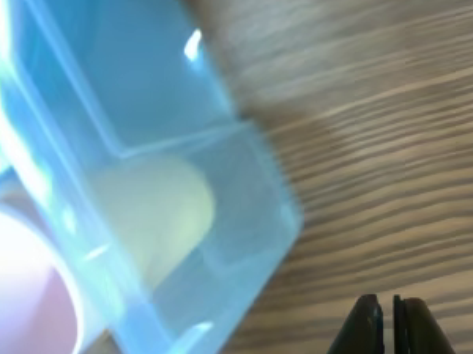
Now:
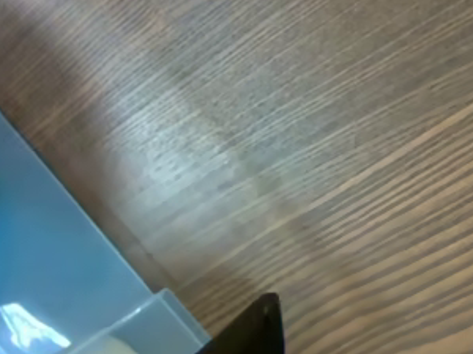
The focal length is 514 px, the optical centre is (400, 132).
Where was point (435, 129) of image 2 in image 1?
out of view
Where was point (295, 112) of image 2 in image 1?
out of view
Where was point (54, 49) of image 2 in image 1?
out of view
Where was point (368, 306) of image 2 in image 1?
[467, 208]
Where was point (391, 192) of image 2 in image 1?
out of view
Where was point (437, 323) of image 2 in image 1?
out of view
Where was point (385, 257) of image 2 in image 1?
out of view
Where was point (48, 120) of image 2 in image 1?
out of view
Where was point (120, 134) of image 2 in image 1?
out of view
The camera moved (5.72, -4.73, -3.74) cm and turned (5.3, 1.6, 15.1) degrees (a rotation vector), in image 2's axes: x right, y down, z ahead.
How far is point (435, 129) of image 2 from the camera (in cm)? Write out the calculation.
Same point in image 1: out of view, so can't triangulate
Estimated depth ≈ 26.2 cm
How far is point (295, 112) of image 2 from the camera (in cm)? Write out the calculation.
Same point in image 1: out of view, so can't triangulate
Estimated depth ≈ 27.2 cm
